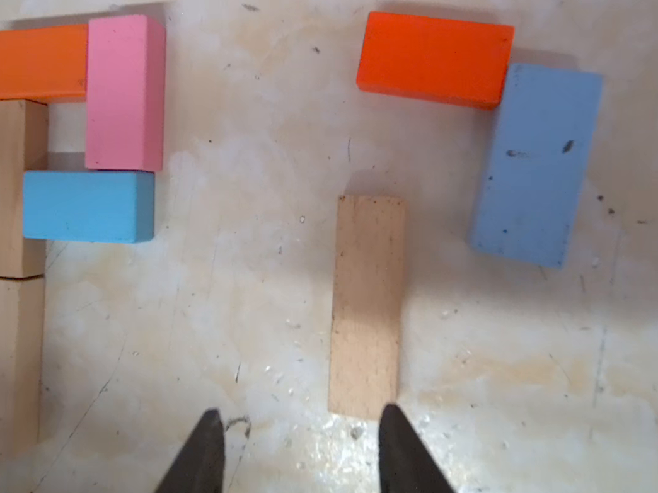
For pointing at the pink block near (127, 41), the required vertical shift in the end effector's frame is up.
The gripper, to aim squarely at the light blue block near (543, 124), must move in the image up.
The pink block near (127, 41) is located 155 millimetres from the end effector's fingertips.
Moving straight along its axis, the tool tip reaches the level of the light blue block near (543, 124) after 73 millimetres.
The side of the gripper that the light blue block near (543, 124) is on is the right.
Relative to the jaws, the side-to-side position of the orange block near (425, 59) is 46 millimetres to the right.
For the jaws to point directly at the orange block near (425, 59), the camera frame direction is up.
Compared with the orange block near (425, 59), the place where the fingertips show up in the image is lower.
